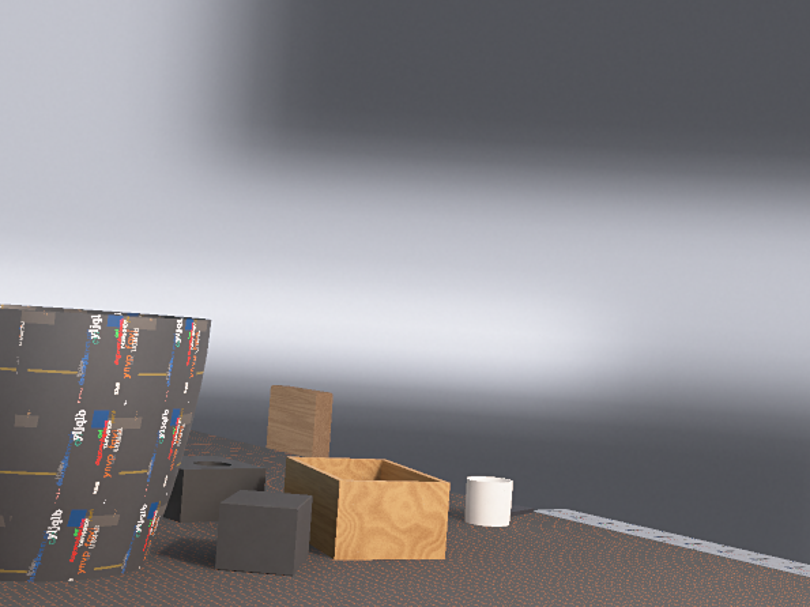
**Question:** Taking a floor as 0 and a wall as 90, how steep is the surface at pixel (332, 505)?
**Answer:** 89°

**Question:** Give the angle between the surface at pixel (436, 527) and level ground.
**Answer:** 90°

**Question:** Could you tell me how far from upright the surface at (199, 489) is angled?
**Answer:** 0°

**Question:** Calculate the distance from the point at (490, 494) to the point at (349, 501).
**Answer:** 0.253 meters

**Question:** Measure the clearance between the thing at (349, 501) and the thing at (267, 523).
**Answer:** 0.020 meters

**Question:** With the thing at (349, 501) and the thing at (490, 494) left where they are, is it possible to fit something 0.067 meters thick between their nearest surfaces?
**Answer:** yes

